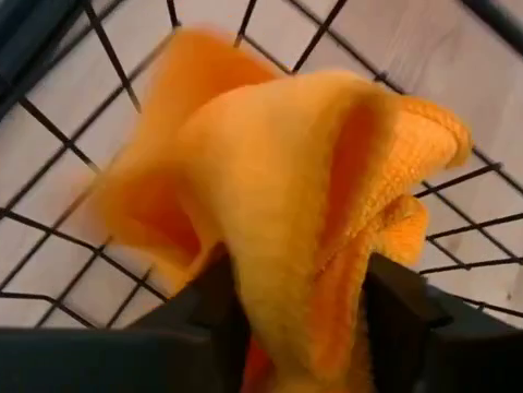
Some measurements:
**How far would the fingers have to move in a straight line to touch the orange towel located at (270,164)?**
4.3 cm

